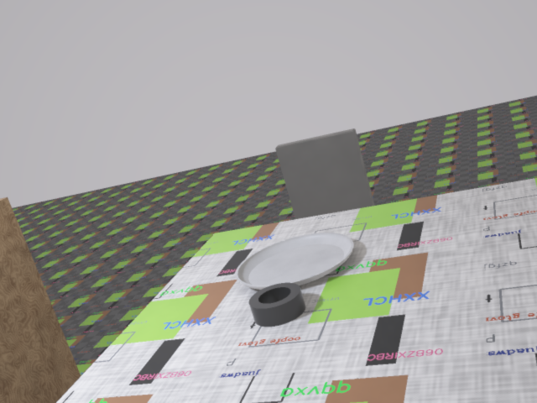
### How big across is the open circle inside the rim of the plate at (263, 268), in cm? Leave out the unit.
13

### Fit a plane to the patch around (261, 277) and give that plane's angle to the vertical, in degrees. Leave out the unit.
90

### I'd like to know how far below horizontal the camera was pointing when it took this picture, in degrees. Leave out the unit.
15

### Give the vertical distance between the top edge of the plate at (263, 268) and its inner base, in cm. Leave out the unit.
1

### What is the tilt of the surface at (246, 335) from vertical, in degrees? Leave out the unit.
90

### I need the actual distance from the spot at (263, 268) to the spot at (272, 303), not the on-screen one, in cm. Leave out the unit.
14

